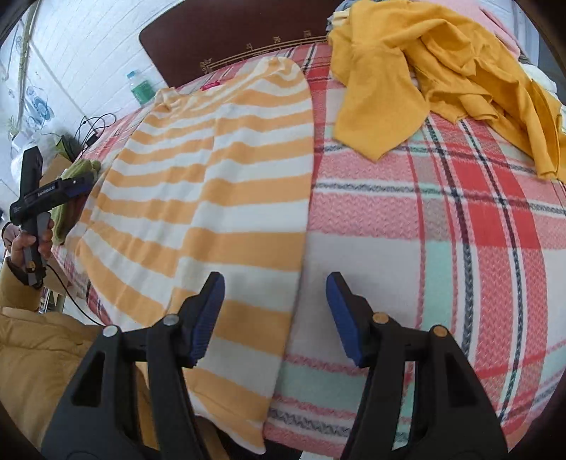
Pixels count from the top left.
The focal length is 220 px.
**Locate a mustard-yellow garment and estimate the distance from the camera (centimetres).**
(425,71), 15 cm

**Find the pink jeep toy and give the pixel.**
I don't see the pink jeep toy anywhere in the frame.

